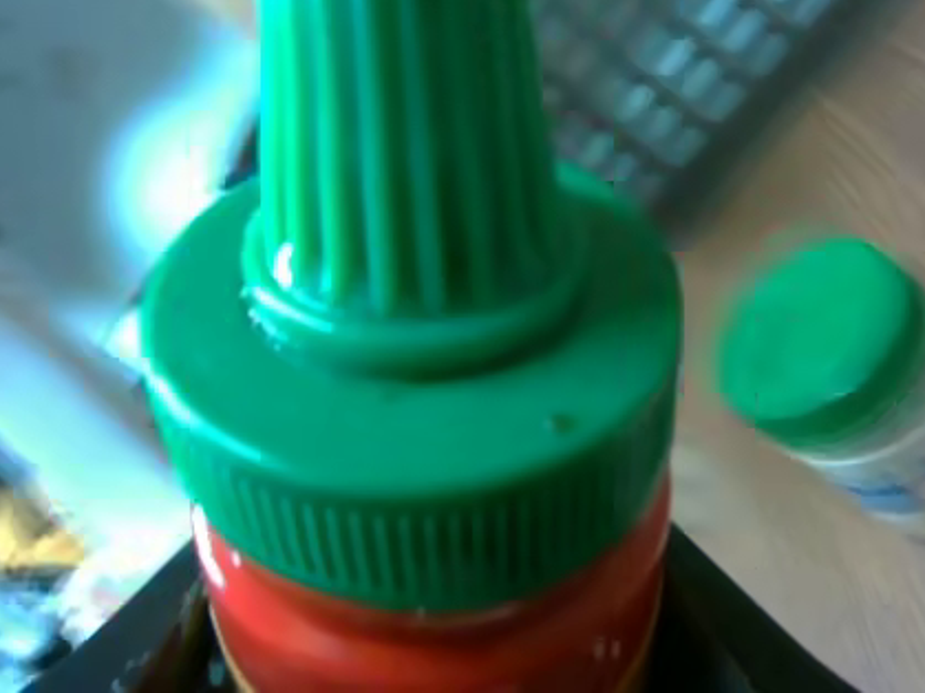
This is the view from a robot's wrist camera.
Prompt: Panning which way, left or right, would carry the jar near [862, 376] out of view before it ever reaches the centre?
[A] left [B] right
Response: [A]

Prompt: Cutting the print down the middle and keeping only the left piece, would you still have most of the jar near [862, 376]?
[A] yes [B] no
Response: [B]

